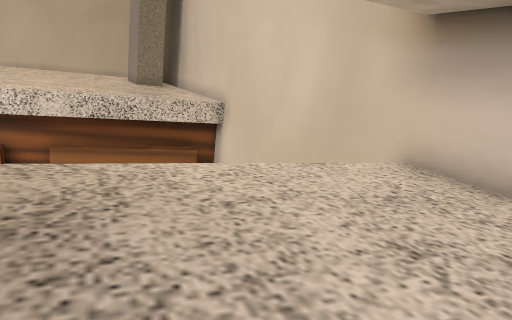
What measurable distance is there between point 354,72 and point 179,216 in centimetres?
43.1

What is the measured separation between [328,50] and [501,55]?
298 mm

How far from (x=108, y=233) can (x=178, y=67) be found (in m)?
1.442

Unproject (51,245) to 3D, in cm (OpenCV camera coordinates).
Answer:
(-10.0, 4.2, 18.5)

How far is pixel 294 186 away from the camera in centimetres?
33.1

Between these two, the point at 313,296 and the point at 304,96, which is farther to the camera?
the point at 304,96

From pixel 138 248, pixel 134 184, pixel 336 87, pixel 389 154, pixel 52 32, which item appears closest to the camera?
pixel 138 248

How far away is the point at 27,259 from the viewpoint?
0.171 metres

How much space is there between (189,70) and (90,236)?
128.1cm

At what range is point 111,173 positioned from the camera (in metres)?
0.310

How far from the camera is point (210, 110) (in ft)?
3.505

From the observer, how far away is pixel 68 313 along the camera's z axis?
138 mm

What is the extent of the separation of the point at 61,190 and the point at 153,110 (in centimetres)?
77.0

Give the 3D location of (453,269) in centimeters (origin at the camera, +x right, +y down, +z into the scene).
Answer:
(10.7, 5.9, 20.7)

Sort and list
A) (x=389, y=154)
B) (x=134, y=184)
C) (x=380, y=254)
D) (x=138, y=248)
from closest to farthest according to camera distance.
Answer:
(x=138, y=248) → (x=380, y=254) → (x=134, y=184) → (x=389, y=154)

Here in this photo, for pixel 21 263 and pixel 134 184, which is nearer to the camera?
pixel 21 263

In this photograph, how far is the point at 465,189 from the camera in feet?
1.268

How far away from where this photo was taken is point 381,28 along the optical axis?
53.0 centimetres

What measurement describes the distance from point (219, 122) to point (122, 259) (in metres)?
0.923

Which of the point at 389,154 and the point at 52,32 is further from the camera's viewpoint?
the point at 52,32

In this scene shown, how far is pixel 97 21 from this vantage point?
1.864m

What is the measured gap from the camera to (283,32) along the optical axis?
2.555ft

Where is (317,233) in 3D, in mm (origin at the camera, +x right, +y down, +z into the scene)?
(38, 45, 235)
